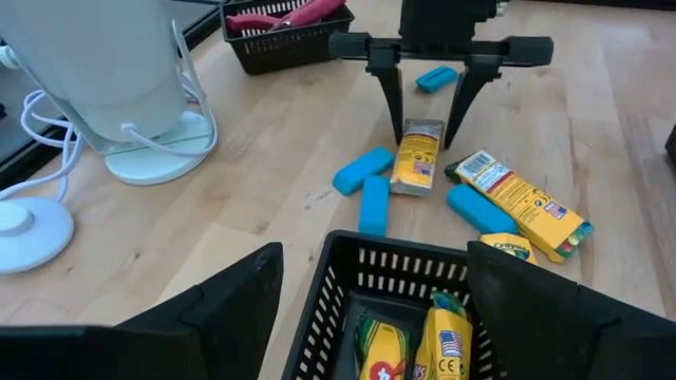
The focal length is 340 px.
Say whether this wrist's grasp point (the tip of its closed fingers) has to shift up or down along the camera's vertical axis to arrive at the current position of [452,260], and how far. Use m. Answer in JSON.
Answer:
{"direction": "down", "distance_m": 0.021}

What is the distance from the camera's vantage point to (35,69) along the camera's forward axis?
24.5 centimetres

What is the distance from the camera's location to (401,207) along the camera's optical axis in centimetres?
29.6

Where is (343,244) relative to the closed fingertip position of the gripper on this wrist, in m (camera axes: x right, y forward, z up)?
(-0.008, 0.107, -0.013)

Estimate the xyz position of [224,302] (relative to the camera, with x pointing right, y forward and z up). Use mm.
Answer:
(-23, 67, -21)

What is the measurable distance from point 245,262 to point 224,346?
0.026 metres

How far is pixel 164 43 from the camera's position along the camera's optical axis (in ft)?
0.878

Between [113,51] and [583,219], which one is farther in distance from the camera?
[583,219]

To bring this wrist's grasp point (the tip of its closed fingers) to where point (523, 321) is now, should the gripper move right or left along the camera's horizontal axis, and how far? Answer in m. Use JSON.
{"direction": "right", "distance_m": 0.031}

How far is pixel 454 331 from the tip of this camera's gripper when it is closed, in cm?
11.7

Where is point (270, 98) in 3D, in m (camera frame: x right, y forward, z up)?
(-0.084, 0.412, 0.115)

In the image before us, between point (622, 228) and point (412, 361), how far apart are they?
206 mm

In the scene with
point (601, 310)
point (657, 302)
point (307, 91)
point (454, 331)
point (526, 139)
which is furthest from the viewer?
point (307, 91)

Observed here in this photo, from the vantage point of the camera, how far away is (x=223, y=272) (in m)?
0.082

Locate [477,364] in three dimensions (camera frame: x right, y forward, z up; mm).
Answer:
(81, 201, -101)

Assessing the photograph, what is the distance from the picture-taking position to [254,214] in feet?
0.977

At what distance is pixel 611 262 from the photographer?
0.830 feet

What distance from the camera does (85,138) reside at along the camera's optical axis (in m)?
0.319

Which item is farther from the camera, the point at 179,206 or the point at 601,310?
the point at 179,206

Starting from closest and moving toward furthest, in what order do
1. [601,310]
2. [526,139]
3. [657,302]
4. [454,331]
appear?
[601,310], [454,331], [657,302], [526,139]

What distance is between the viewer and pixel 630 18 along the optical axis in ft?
1.690

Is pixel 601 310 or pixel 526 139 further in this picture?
pixel 526 139

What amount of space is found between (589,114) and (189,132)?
429 mm

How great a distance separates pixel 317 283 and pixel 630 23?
622 mm

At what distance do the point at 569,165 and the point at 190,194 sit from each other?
0.357m

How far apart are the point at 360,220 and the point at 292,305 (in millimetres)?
84

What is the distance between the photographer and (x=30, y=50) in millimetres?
227
